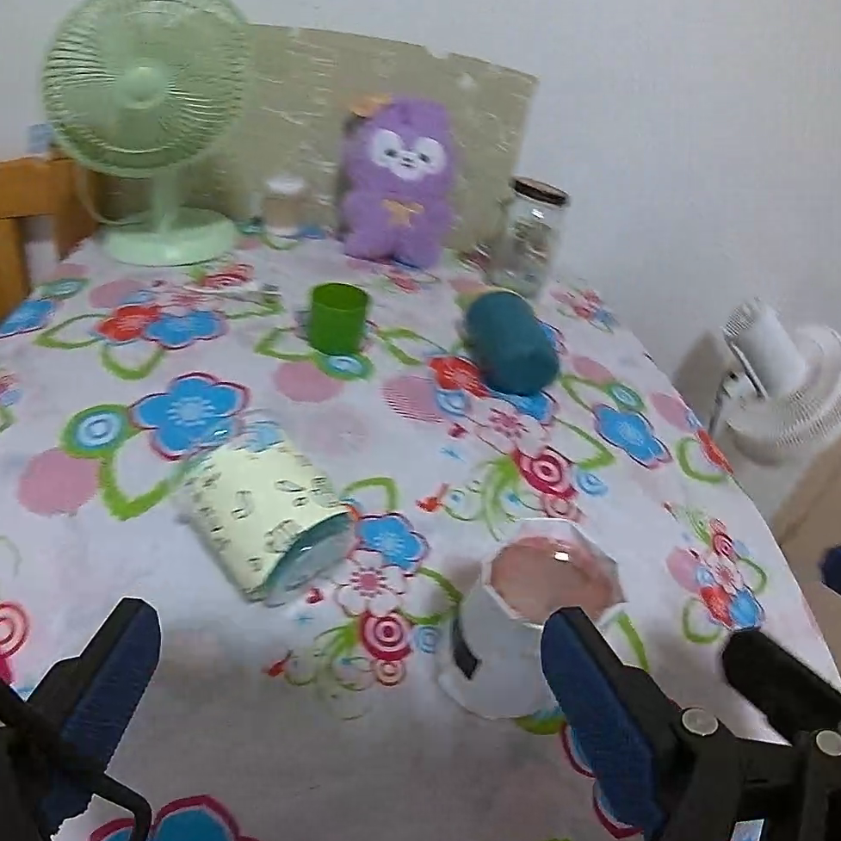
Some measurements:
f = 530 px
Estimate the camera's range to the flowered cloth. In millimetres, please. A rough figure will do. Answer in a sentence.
In this image, the depth of the flowered cloth is roughly 215 mm.
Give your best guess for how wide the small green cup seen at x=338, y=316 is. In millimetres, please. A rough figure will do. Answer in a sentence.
Width-wise, the small green cup seen at x=338, y=316 comes in at 49 mm.
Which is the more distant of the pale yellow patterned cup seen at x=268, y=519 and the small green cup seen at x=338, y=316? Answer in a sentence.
Comparing the pale yellow patterned cup seen at x=268, y=519 with the small green cup seen at x=338, y=316, the object at greater depth is the small green cup.
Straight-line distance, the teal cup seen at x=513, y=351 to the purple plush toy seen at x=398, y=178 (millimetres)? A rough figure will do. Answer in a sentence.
The straight-line distance between the teal cup seen at x=513, y=351 and the purple plush toy is 295 mm.
